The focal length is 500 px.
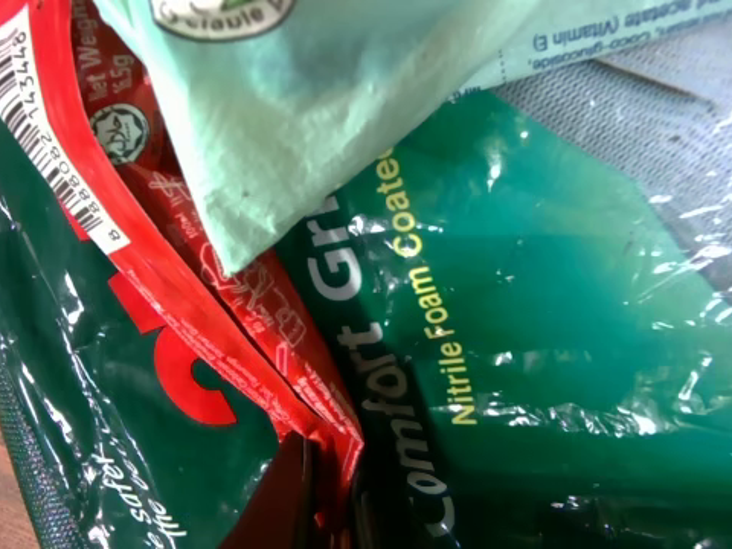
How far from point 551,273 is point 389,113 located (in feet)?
0.12

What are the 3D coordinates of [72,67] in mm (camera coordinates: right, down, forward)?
(-49, -35, 79)

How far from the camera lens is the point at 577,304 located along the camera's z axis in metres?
0.08

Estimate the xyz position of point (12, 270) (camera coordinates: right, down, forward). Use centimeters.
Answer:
(-8.4, -0.1, 11.2)

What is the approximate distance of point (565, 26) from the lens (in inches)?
2.60

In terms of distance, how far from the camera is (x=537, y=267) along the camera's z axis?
0.08 metres

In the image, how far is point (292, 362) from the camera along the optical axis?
0.273ft

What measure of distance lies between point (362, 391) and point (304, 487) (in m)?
0.03

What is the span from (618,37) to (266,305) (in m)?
0.06

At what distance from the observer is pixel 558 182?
0.244ft

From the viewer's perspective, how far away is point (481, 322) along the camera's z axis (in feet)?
0.27

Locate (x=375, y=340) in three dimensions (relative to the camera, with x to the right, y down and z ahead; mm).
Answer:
(2, 12, 89)

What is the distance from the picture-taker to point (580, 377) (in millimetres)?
82

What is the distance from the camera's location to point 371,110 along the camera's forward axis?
0.07 meters

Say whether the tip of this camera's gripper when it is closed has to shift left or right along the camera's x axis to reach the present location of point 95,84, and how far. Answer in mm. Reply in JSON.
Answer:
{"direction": "left", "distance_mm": 39}

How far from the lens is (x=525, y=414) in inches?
3.37

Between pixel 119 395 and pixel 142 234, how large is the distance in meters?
0.05

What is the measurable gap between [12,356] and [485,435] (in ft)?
0.37

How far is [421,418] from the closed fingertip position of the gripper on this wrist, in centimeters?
1.9

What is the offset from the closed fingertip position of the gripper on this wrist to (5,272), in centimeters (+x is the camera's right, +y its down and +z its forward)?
(-8.0, -3.5, 1.8)

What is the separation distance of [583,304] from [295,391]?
4.9 cm
